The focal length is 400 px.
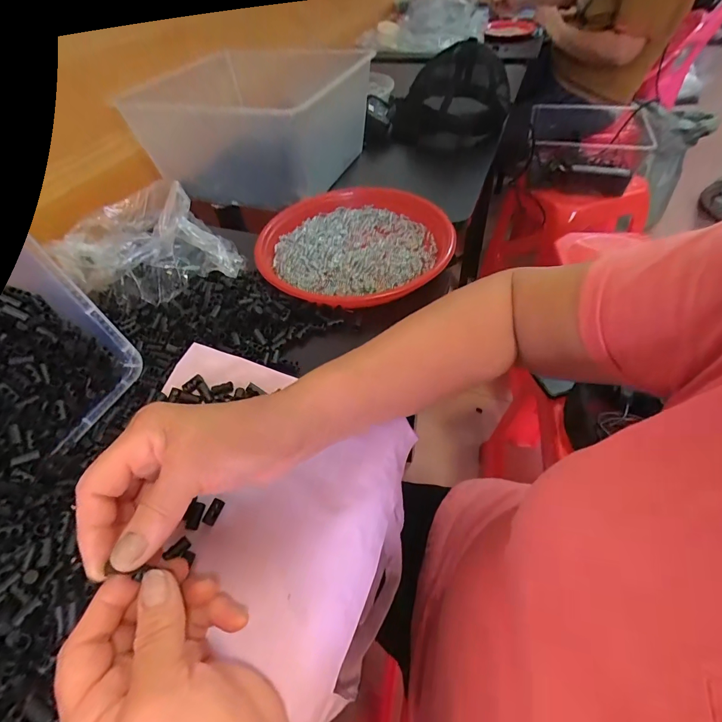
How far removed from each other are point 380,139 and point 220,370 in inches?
24.27

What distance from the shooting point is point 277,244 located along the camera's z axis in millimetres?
520

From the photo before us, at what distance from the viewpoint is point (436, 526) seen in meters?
0.439

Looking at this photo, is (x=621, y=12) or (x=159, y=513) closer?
(x=159, y=513)

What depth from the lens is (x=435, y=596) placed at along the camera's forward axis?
14.78 inches

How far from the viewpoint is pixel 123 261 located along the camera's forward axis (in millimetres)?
427

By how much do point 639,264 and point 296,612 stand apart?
306 mm

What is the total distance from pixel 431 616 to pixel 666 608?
0.248 metres

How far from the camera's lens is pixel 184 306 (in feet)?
1.404

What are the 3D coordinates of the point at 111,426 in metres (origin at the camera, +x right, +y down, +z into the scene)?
(-0.216, 0.057, 0.345)

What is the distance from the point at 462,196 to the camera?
3.130 ft

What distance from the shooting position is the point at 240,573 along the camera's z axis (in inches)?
10.42

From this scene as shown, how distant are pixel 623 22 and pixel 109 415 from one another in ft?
4.806

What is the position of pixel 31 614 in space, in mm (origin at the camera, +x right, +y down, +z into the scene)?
(-201, 155, 242)

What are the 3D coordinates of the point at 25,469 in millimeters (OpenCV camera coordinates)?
(-255, 82, 302)

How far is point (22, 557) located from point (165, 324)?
0.228 meters

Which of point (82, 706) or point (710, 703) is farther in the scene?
point (82, 706)

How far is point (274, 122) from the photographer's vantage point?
475mm

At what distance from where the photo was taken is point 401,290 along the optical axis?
41.9 cm

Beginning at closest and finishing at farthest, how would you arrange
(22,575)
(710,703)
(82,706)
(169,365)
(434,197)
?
(710,703) → (82,706) → (22,575) → (169,365) → (434,197)

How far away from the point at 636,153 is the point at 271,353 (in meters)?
1.190

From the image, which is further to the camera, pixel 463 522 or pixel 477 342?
pixel 463 522

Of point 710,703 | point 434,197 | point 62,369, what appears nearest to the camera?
point 710,703
